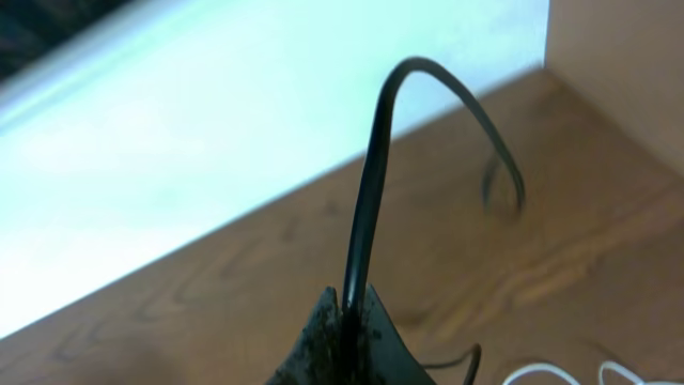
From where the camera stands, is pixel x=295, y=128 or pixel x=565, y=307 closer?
pixel x=565, y=307
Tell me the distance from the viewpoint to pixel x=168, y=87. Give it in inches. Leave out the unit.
18.3
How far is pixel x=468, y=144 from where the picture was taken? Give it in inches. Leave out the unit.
23.7
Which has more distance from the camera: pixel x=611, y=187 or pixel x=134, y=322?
pixel x=134, y=322
